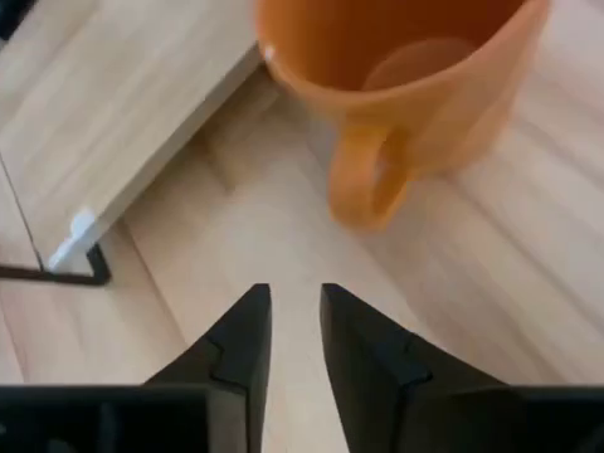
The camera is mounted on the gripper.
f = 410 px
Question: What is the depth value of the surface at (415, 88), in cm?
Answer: 11.2 centimeters

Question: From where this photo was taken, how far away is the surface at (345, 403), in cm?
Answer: 9.1 centimeters

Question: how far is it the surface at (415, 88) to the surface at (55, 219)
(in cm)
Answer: 22.0 centimeters

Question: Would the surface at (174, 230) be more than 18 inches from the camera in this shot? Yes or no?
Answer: no

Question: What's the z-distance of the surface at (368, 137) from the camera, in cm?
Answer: 12.9 centimeters

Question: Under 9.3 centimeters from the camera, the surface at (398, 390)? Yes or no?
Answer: yes

